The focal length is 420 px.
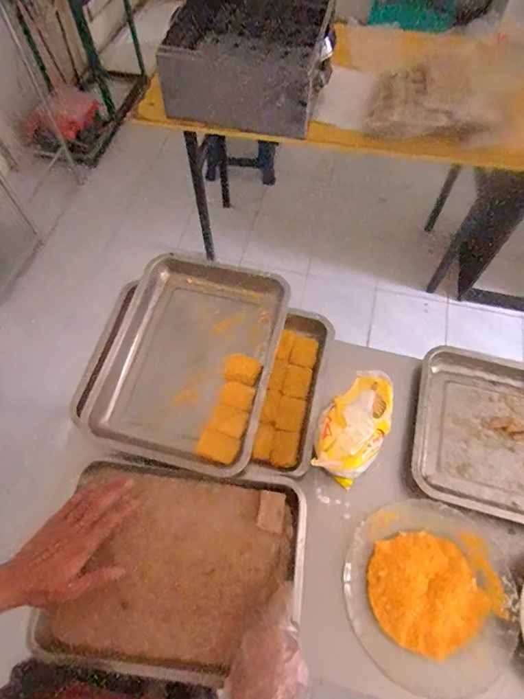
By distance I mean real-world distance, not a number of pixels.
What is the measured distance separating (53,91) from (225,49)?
1.200 m

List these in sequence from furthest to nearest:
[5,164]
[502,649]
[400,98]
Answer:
[5,164], [400,98], [502,649]

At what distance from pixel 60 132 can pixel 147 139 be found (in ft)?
1.372

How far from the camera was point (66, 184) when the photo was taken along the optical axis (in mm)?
1971

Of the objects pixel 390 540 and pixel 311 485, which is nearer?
pixel 390 540

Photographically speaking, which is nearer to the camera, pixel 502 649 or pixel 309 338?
pixel 502 649

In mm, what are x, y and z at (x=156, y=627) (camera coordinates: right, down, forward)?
(-140, 366, 558)

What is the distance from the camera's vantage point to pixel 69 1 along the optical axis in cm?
200.0

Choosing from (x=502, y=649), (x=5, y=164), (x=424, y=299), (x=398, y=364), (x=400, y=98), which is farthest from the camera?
(x=5, y=164)

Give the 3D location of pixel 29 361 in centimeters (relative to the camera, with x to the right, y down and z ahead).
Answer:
(-96.2, 5.0, 174.7)

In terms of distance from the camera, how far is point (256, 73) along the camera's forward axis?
1.380m

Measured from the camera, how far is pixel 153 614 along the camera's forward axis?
56.4 centimetres

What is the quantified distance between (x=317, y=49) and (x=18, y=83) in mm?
1461

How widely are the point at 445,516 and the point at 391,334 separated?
4.104 ft

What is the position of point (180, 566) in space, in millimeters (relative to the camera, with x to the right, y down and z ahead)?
(-113, 301, 587)

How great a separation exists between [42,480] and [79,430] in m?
0.248

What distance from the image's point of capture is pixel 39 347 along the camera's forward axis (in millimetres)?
1758

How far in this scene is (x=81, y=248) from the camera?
1.946 m

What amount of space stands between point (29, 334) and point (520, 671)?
1822 millimetres

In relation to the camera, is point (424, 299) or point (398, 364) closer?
point (398, 364)

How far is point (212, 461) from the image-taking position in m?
0.621

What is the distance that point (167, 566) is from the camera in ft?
1.920

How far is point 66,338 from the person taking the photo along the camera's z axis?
1.807 metres
